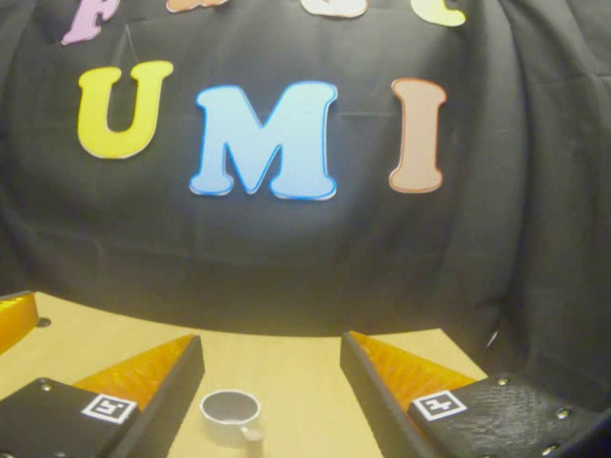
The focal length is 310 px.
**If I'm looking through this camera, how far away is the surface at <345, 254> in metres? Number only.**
0.747

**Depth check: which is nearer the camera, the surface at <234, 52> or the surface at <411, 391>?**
surface at <411, 391>

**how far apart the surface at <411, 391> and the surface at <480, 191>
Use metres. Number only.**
0.791

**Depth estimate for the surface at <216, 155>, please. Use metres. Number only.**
0.689

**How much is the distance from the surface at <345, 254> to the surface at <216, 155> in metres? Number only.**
0.424

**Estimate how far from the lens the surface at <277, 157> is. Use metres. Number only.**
0.702

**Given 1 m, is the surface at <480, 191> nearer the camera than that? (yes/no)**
yes

